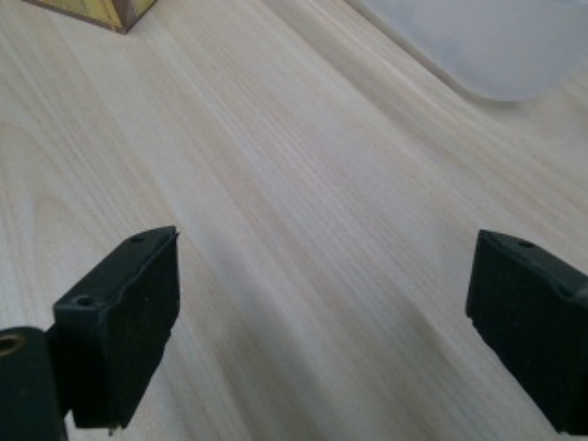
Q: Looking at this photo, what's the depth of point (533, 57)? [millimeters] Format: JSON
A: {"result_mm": 165}
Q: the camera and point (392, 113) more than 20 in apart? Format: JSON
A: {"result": false}
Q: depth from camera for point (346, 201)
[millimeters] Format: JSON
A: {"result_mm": 139}
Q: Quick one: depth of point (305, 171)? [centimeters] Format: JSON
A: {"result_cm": 14.5}
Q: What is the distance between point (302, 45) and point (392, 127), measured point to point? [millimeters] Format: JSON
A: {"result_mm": 57}
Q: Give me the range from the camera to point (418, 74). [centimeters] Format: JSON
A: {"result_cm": 16.5}
